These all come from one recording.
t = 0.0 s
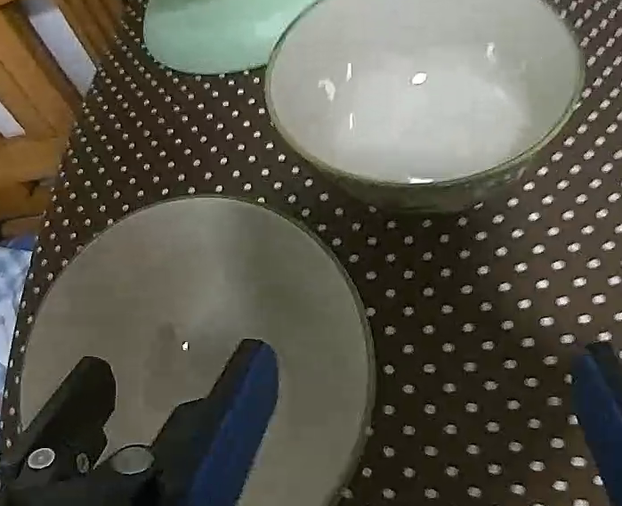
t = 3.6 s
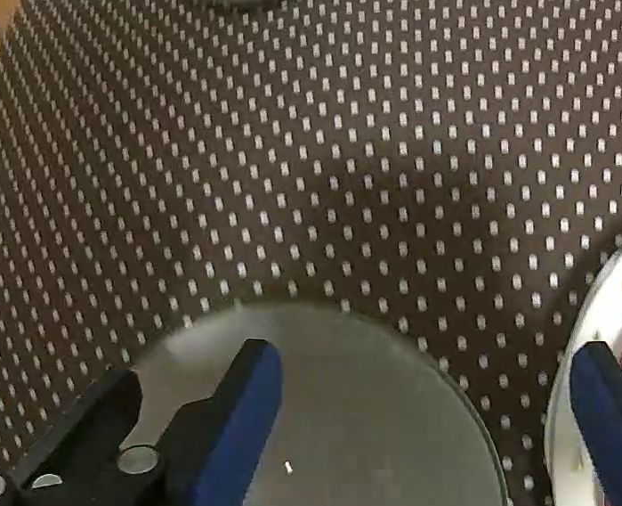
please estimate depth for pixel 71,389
250mm
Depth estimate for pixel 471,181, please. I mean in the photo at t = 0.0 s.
171mm
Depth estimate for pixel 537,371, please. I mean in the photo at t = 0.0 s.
201mm
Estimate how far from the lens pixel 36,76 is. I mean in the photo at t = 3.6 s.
344mm
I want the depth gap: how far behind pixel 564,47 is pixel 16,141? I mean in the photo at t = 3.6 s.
64mm
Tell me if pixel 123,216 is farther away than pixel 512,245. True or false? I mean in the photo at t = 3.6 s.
True
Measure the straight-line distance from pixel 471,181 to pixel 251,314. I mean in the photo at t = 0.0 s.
90mm
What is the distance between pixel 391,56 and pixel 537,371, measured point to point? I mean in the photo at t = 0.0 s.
154mm
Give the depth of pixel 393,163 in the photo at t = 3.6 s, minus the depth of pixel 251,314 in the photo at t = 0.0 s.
58mm
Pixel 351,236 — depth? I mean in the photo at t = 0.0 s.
250mm
